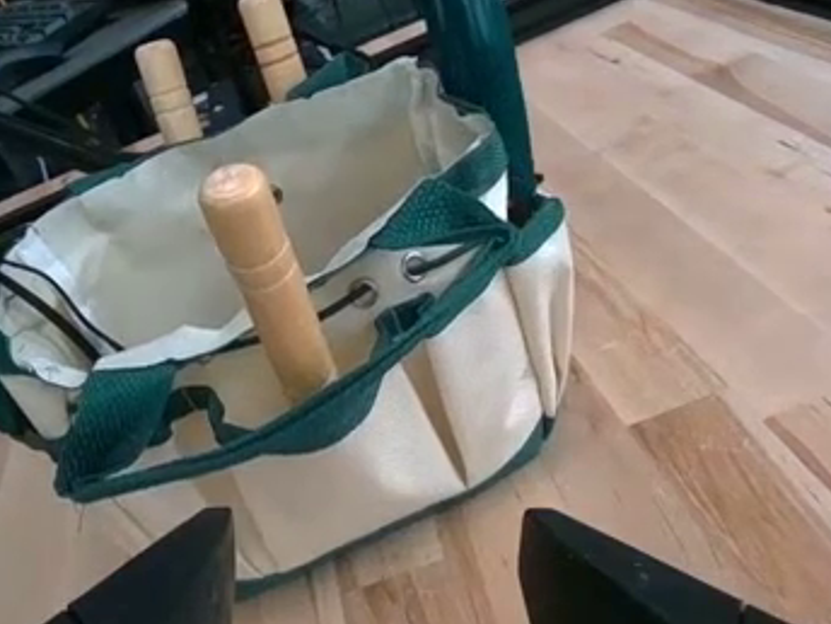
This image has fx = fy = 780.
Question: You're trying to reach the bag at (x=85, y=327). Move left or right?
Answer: Left

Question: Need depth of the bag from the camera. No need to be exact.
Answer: About 304mm

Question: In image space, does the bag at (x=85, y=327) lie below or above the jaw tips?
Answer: Above

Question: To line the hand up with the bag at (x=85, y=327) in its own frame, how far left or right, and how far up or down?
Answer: Left: 102mm, down: 24mm

